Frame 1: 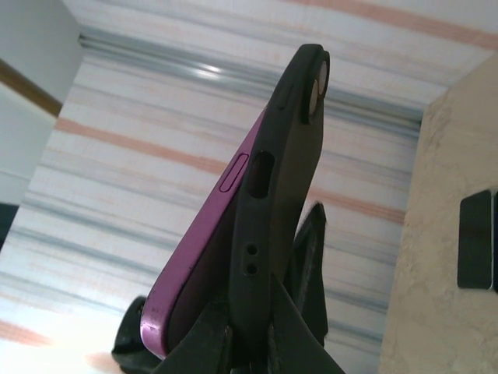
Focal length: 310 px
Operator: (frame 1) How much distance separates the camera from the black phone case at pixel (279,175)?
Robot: 9.4 centimeters
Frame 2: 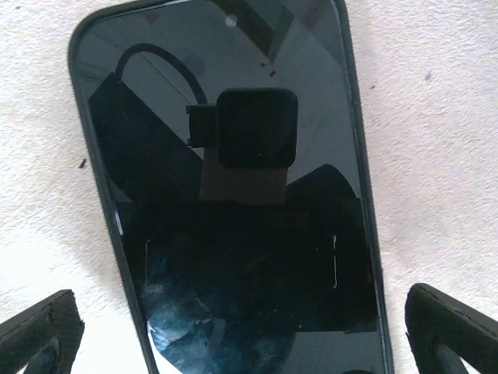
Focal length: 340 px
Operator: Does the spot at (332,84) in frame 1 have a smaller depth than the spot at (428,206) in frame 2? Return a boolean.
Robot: false
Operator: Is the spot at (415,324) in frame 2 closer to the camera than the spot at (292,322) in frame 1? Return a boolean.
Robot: false
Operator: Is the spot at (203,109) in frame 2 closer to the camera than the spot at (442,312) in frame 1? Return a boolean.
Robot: true
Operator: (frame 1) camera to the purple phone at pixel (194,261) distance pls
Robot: 9.0 centimeters
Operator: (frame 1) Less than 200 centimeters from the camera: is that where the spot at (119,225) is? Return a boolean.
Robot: true
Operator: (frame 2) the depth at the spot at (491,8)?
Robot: 10.0 centimeters
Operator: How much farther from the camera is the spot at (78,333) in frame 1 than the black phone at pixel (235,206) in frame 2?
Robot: 63.2 centimeters
